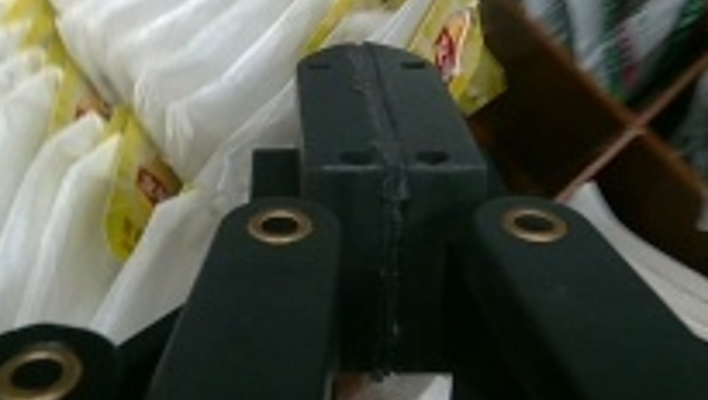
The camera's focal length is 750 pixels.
- distance from camera to the yellow tag @ (454, 29) in metres?
= 0.149
- Pick the nearer of the surface at (530, 177) and the surface at (25, 222).
= surface at (25, 222)
- Distance of the surface at (5, 63) from the lens in metres?
= 0.142
- If I'm looking through this camera, how far away is the surface at (101, 5) in metres?
= 0.143
